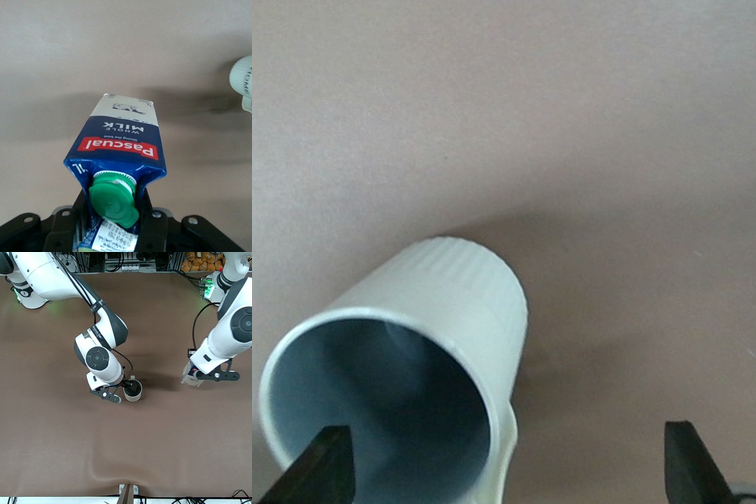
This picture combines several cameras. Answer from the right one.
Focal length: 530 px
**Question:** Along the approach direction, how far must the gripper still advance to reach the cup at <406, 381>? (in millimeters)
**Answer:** 70 millimeters.

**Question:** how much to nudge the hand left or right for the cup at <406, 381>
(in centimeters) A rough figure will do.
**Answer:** Left 5 centimeters.

